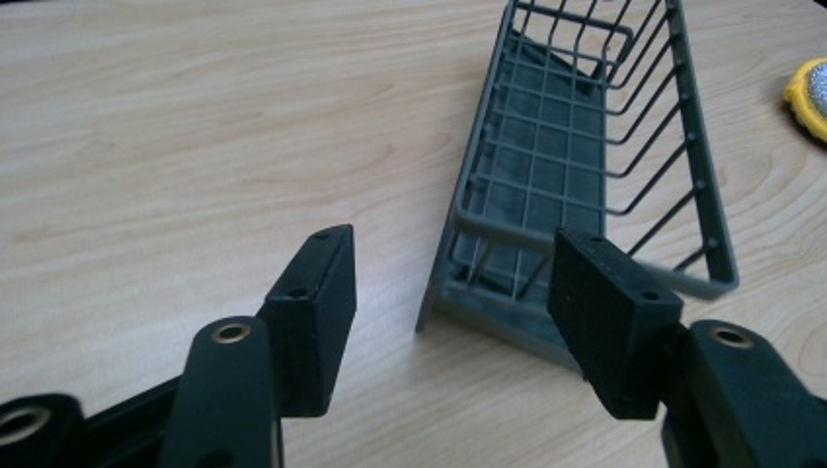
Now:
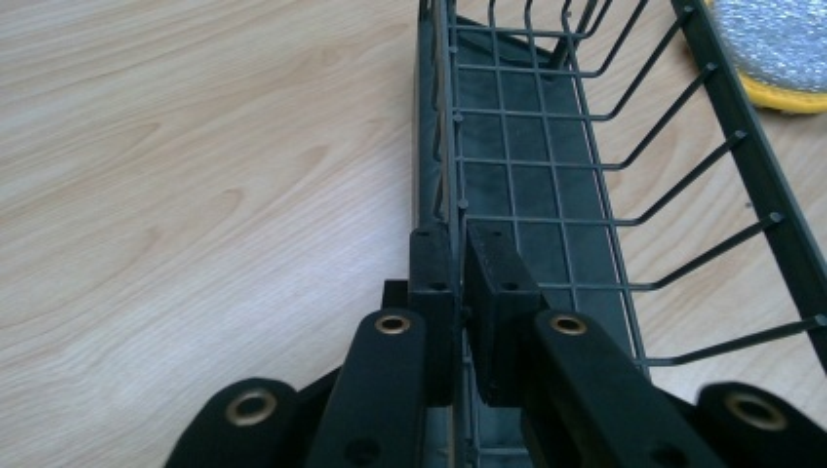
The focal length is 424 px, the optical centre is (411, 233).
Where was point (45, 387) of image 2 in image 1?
[321, 223]
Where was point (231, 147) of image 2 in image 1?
[439, 108]
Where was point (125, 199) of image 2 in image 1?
[369, 126]
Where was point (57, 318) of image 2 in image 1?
[327, 185]
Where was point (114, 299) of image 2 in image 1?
[363, 182]
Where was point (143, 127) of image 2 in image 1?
[379, 85]
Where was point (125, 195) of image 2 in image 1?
[369, 123]
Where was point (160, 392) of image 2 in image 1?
[394, 243]
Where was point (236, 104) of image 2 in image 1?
[442, 83]
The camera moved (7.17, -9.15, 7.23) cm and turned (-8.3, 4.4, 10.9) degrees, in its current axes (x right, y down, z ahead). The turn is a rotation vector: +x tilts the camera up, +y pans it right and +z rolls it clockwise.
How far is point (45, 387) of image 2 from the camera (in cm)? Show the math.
Match in image 1: (321, 223)
Lens distortion: small
With the camera's turn undone = (321, 223) rotated by (8.3, -4.4, -10.9) degrees = (279, 181)
Shift in x = 279 - 45 = 234 px
Pixels from centre = 279 - 411 = -132 px
Depth = (focal length × move right - pixels from centre × move ahead) / shift = (424 × 7.17 - (-132) × 7.23) / 234 = (3040.08 - (-954.36)) / 234 = 3994.44 / 234 = 17.1 cm
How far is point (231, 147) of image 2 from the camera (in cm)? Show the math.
Match in image 1: (439, 108)
Lens distortion: small
With the camera's turn undone = (439, 108) rotated by (8.3, -4.4, -10.9) degrees = (376, 38)
Shift in x = 376 - 231 = 145 px
Pixels from centre = 376 - 411 = -35 px
Depth = (focal length × move right - pixels from centre × move ahead) / shift = (424 × 7.17 - (-35) × 7.23) / 145 = (3040.08 - (-253.05)) / 145 = 3293.13 / 145 = 22.7 cm
